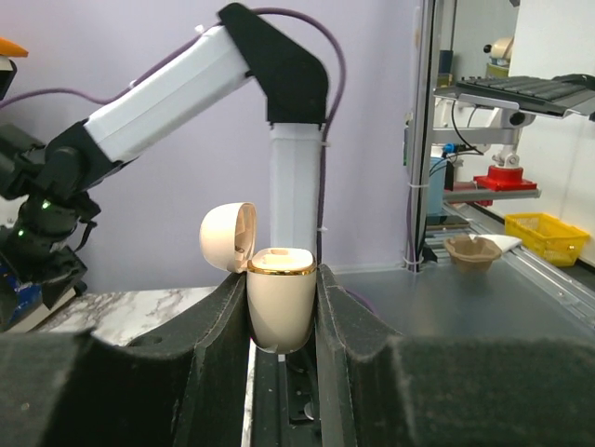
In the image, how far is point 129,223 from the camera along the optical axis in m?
0.745

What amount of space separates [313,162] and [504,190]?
106.4 cm

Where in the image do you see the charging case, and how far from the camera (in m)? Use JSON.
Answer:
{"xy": [281, 302], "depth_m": 0.118}

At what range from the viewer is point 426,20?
613 mm

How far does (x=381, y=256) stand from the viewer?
80.2 cm

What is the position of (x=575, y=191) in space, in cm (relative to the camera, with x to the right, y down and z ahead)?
(179.8, -23.8, 235.2)

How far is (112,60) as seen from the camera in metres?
0.643

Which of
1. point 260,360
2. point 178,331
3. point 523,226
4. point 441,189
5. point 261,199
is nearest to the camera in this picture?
point 178,331

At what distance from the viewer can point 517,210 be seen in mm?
2876

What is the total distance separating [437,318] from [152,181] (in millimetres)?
590

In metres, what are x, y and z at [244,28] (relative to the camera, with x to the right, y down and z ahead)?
(-0.052, -0.186, 0.337)

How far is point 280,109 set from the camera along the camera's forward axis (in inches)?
14.25

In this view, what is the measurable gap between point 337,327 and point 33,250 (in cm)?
47.7

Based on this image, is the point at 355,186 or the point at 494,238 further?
the point at 494,238

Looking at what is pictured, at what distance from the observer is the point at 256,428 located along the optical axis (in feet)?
1.412

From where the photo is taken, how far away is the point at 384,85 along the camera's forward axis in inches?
26.76

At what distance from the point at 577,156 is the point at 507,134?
2184 millimetres

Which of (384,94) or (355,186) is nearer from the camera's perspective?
(384,94)
